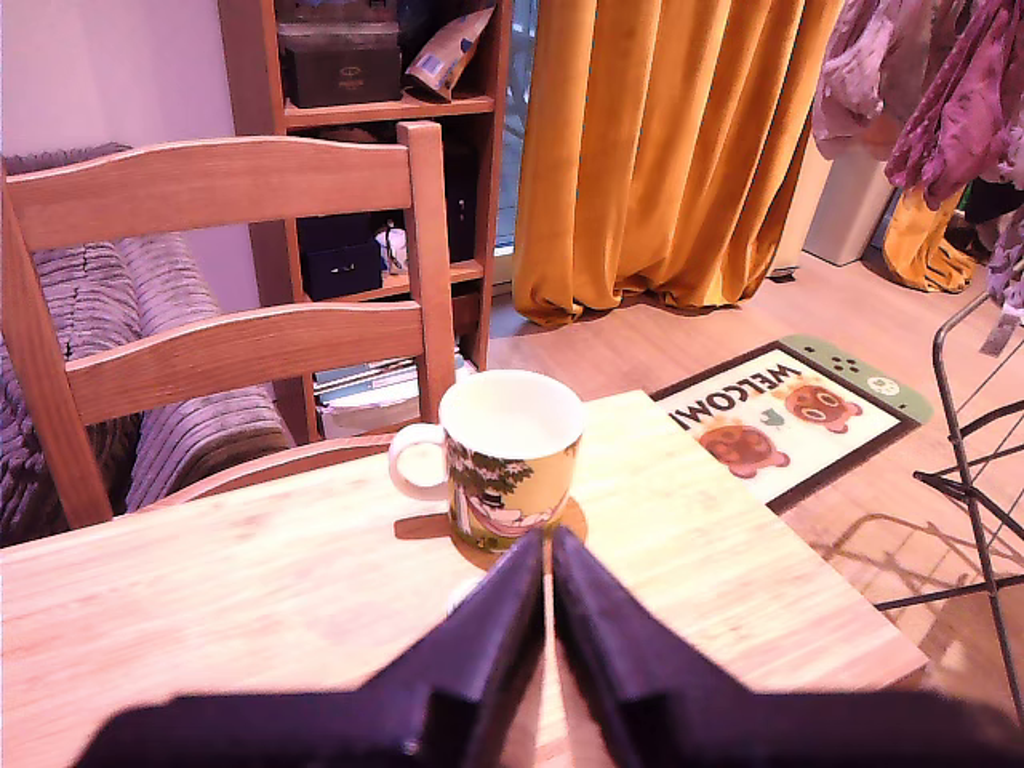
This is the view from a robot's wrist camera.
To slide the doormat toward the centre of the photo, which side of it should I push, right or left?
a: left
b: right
b: right
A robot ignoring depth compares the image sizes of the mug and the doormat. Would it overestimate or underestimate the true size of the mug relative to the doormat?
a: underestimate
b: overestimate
b: overestimate
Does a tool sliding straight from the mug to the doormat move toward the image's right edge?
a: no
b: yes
b: yes
